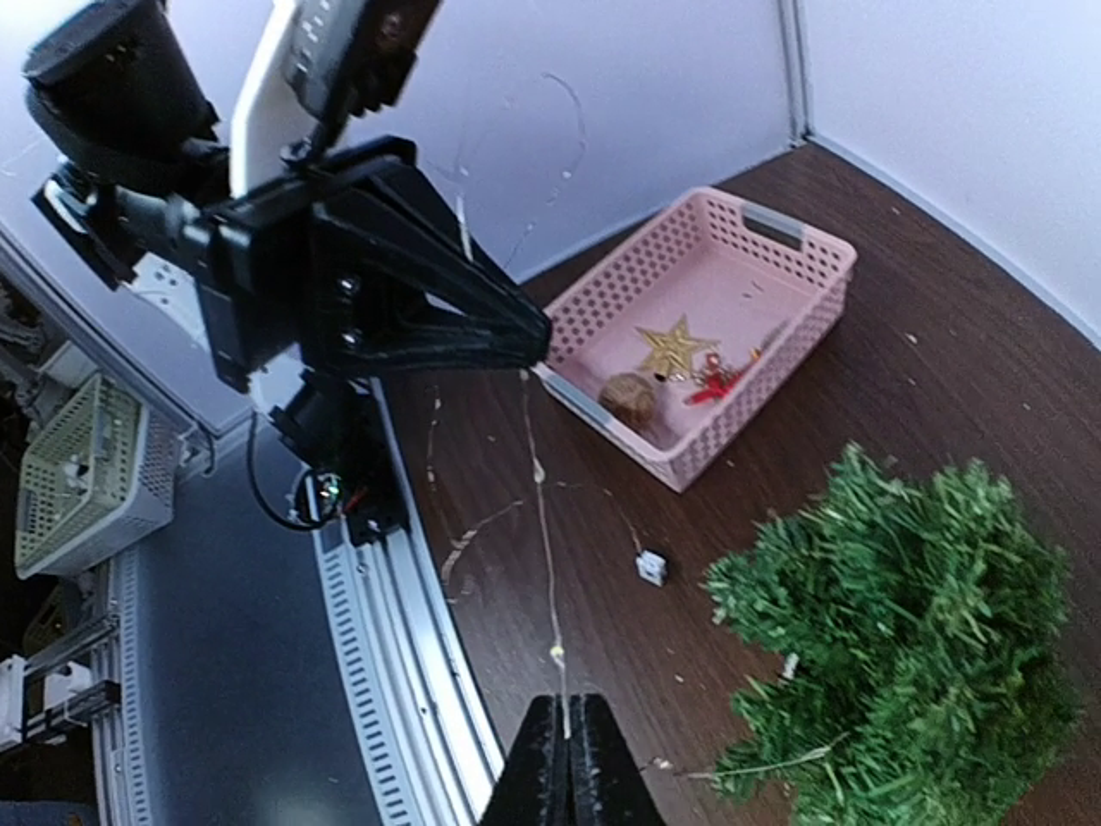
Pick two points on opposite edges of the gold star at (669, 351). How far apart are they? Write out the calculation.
Actual size ≈ 7.0 cm
Opposite edges: (646, 358), (711, 339)
Size in pixels = √((711 - 646)² + (358 - 339)²) = 68 px
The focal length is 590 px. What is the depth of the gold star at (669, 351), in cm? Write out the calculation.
Distance from the camera = focal length · actual size / size in pixels = 590 · 7.0 / 68 = 60.7 cm
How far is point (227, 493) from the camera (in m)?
0.686
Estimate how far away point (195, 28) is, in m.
0.421
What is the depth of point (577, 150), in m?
0.705
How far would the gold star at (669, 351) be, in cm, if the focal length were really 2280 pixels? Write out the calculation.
Distance from the camera = focal length · actual size / size in pixels = 2280 · 7.0 / 68 = 234.7 cm
